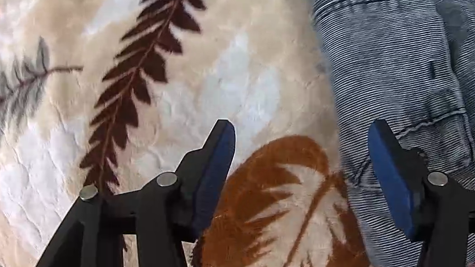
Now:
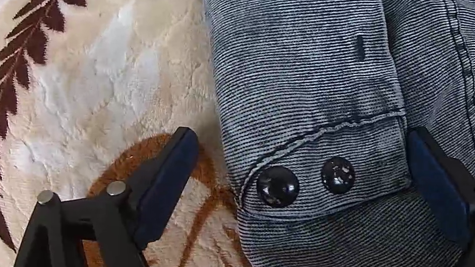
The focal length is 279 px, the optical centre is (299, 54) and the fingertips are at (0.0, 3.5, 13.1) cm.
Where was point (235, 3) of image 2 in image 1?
[349, 40]
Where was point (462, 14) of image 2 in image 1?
out of view
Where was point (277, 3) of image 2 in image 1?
[378, 42]
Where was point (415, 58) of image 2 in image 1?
[470, 69]
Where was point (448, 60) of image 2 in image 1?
out of view
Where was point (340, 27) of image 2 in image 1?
[419, 56]
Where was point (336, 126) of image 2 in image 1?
[416, 126]
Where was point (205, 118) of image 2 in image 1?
[319, 123]
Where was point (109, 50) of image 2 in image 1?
[231, 70]
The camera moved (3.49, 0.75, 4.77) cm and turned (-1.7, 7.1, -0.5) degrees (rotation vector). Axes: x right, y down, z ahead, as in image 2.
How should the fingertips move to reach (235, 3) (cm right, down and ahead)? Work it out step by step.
In image 1: (349, 40)
Lens distortion: small
Without the rotation = (349, 40) rotated by (1.7, -7.1, 0.5) degrees = (314, 32)
Parallax in x = 314 - 235 = 79 px
Pixels from centre = 314 - 299 = 15 px
Depth = (focal length · move right - pixels from centre · move ahead) / parallax = (279 · 3.49 - 15 · 4.77) / 79 = (973.71 - 71.55) / 79 = 902.16 / 79 = 11.4 cm
Right of the camera = (x - centre x) · depth / focal length = (235 - 299) · 11.4 / 279 = -2.6 cm
Down from the camera = (y - centre y) · depth / focal length = (3 - 54) · 11.4 / 279 = -2.1 cm
Offset = (right, down, depth) - fingertips = (-2.6, -2.1, 11.4) - (0.0, 3.5, 13.1) = (-2.6, -5.6, -1.7) cm
Between the fingers? no
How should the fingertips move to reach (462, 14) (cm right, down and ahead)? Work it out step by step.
In image 1: out of view, so can't triangulate
Estimated depth ≈ 12.4 cm
Right of the camera ≈ 8.3 cm
Down from the camera ≈ -2.0 cm
Offset = (right, down, depth) - fingertips = (8.3, -2.0, 12.4) - (0.0, 3.5, 13.1) = (8.3, -5.5, -0.7) cm
Between the fingers? no
